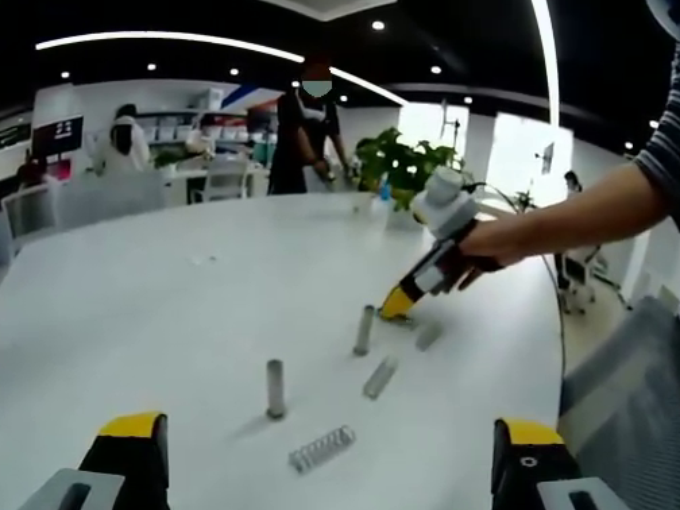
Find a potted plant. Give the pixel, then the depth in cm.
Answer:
(402,170), 88.0 cm

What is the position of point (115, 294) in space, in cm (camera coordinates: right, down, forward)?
(-34.4, 5.0, 33.6)

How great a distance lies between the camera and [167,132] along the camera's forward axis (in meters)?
3.78

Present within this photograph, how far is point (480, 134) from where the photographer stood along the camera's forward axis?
172.15 inches

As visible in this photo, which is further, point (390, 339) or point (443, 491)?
point (390, 339)

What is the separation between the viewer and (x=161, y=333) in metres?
0.28

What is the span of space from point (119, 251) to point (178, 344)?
40.5 cm

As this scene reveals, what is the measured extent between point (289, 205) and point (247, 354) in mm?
866

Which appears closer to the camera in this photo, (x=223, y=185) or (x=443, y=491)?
(x=443, y=491)

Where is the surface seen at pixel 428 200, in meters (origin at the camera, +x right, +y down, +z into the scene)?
(0.104, -0.066, 0.324)

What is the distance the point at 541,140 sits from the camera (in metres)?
3.66

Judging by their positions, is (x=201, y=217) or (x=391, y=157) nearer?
(x=201, y=217)

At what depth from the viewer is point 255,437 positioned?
0.18 metres

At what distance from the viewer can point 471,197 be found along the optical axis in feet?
1.02

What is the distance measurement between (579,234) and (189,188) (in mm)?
2981

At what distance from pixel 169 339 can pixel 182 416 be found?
0.383ft

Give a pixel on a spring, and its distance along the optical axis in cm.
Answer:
(321, 448), 17.6 cm

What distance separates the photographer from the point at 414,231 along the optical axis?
2.944 feet

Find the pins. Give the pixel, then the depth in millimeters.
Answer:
[275, 387], 190 millimeters

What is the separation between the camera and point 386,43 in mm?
3468
